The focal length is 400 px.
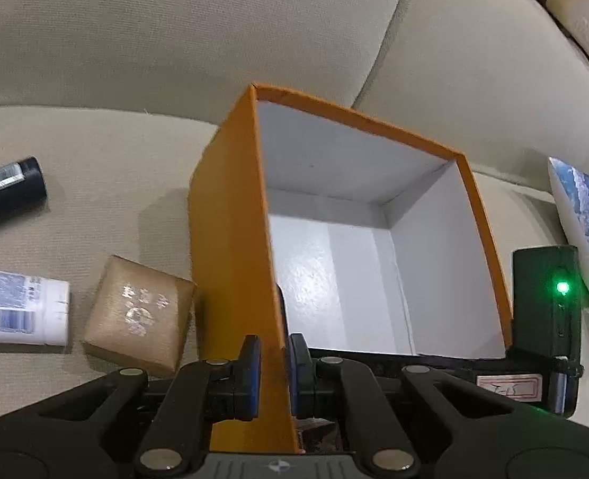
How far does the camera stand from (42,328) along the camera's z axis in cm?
19.0

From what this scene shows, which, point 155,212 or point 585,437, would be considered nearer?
point 585,437

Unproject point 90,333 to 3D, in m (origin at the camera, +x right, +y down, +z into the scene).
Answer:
(-0.108, 0.049, 0.185)

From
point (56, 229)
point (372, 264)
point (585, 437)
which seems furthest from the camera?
point (372, 264)

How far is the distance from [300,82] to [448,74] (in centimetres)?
19.6

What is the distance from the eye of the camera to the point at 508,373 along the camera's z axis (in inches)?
7.03

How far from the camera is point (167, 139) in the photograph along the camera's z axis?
0.33 metres

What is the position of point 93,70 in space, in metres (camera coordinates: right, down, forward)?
(-0.174, -0.152, 0.292)

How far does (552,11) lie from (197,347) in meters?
0.71

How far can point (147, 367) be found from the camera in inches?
7.80

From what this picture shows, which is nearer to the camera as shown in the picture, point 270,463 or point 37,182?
point 270,463

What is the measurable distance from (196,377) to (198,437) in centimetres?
2.7

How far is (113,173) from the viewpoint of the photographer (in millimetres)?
284

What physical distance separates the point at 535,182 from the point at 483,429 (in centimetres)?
72.9

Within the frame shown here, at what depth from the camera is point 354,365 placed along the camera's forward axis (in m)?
0.10

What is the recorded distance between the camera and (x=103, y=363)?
0.710 ft

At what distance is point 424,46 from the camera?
1.291 ft
